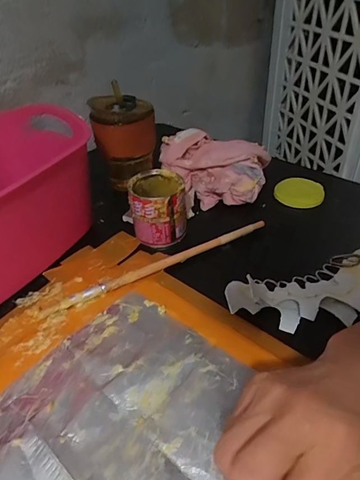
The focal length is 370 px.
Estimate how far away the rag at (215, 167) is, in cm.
50.9
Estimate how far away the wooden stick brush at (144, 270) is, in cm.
39.3
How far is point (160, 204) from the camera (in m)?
0.40
